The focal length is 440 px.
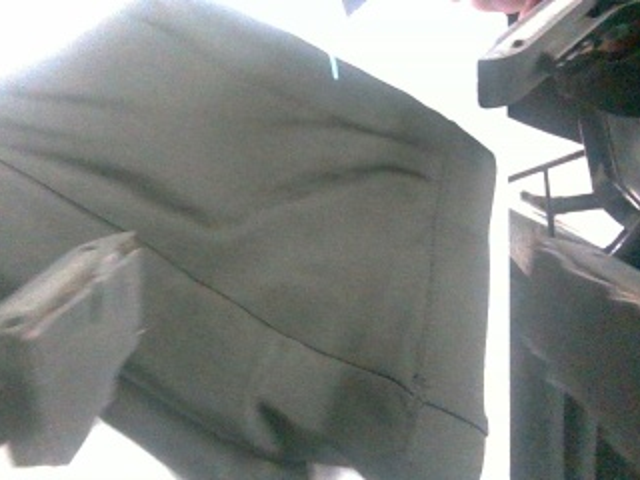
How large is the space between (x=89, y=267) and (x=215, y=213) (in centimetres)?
9.9

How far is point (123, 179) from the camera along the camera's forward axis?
0.161 m

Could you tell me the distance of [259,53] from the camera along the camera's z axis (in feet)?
0.752

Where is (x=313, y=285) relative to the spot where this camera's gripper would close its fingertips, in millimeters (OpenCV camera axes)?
(-5, 9, 50)

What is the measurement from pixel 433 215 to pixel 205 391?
13.5cm

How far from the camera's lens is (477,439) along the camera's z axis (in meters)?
0.151

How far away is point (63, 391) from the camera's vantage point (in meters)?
0.062

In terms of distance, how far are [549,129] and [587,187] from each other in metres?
0.190

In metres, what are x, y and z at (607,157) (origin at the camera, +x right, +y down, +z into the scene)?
(0.497, -0.144, 0.782)

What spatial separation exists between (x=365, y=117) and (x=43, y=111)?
0.487ft

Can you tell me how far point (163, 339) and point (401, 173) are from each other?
5.65 inches

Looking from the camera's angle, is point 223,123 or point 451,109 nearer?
point 223,123

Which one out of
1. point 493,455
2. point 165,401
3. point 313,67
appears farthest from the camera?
point 313,67

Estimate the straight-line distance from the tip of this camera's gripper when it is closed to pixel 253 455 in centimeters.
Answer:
6.0

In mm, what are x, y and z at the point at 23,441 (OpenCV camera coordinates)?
(-43, 29, 59)

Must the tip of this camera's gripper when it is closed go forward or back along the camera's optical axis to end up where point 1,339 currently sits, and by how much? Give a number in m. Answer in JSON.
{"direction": "back", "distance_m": 0.061}

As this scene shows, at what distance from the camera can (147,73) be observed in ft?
0.651

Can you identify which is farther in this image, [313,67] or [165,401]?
[313,67]

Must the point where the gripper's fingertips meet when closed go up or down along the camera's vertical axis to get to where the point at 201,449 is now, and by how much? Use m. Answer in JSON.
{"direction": "down", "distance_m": 0.052}

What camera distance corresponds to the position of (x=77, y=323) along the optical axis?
0.062 m

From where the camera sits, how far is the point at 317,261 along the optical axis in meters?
0.172

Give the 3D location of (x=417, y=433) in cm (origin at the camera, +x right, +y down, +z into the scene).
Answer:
(3.1, 6.2, 14.1)

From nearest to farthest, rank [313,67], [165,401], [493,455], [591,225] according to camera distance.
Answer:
[165,401]
[493,455]
[313,67]
[591,225]

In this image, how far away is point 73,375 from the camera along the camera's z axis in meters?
0.064

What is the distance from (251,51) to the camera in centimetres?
22.8

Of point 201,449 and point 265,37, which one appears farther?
point 265,37

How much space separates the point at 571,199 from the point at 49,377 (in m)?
1.331
